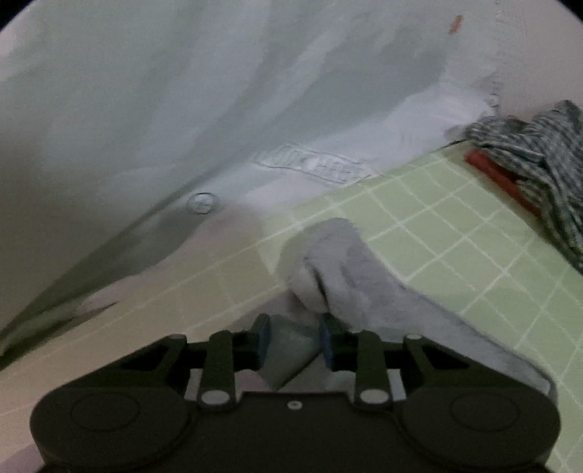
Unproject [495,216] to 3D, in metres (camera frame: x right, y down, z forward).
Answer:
(0.184, -0.032, 0.198)

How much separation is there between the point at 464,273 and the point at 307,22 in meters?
0.22

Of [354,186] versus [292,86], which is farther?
[354,186]

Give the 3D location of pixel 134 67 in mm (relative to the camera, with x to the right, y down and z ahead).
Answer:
(-101, -114, 116)

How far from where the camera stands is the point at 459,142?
0.29m

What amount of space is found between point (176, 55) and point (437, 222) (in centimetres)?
23.5

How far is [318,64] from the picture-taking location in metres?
0.18

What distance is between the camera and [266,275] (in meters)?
0.20

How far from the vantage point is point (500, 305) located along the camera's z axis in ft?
0.47

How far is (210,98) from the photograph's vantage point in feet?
0.53

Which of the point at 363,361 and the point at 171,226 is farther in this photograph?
the point at 171,226

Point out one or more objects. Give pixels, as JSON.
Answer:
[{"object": "striped grey garment", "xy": [539, 152]}]

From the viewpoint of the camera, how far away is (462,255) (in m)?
0.18

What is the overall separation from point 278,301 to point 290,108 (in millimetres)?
156

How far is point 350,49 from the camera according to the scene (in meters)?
0.19

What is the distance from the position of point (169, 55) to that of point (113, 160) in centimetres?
8.2

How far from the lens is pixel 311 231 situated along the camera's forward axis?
0.22 metres

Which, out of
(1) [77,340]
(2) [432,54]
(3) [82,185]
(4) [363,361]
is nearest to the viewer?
(4) [363,361]
